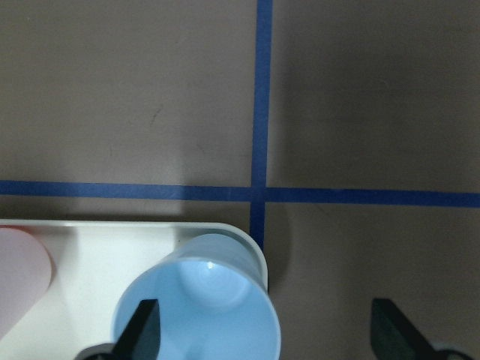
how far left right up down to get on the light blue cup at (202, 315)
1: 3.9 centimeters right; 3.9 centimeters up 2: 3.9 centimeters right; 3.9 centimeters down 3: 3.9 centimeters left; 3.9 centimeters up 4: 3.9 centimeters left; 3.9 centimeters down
4
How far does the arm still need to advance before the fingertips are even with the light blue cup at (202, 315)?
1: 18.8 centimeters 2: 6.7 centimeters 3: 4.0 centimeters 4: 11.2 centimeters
2
